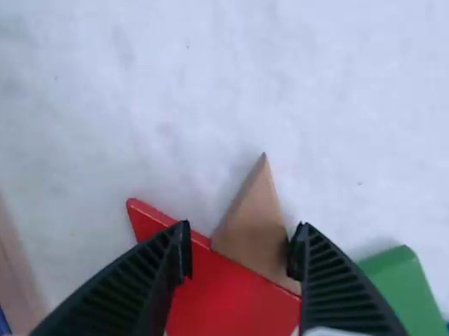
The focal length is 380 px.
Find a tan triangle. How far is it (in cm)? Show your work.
Pixel: (253, 215)
Opposite edges: (211, 239), (285, 223)
Span in the image = √((285 - 211)² + (239 - 223)²) = 76 px
Actual span ≈ 2.5 cm
Depth = focal length · actual span / span in the image = 380 · 2.5 / 76 = 12.5 cm
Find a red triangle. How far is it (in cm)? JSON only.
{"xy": [232, 309], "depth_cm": 13.2}
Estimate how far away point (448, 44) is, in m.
0.110
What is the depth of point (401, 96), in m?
0.114
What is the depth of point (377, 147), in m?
0.118
